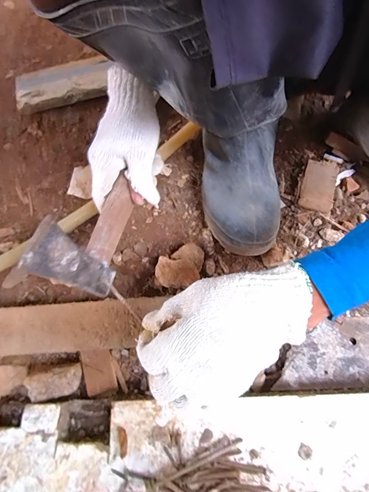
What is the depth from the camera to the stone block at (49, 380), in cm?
35.5
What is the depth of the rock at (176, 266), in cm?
40.1
